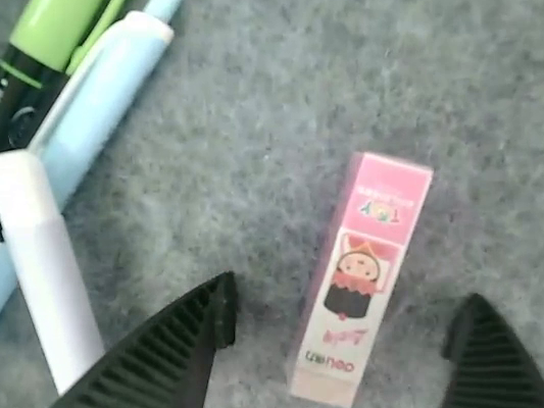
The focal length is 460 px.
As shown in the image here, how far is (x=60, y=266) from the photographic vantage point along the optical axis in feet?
0.345

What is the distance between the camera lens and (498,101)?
11.7 cm

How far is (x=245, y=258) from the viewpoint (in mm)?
120

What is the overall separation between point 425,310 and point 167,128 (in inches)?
3.23

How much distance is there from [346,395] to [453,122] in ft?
0.237

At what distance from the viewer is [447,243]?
0.120 m

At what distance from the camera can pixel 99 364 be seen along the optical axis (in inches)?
3.57

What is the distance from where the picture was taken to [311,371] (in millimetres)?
108

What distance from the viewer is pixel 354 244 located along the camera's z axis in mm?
105

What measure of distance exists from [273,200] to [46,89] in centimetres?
6.0

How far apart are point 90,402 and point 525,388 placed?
0.267 ft

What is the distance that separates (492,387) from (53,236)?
0.321 ft

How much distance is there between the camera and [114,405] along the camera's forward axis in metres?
0.082

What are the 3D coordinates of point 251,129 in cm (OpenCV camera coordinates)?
(-0.5, -1.9, 11.7)

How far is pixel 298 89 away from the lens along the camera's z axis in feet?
0.381

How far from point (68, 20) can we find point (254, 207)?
2.39 inches

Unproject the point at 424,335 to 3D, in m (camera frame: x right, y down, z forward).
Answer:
(0.041, 0.035, 0.122)

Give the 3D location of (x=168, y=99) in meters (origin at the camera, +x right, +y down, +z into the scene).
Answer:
(-0.026, -0.026, 0.116)
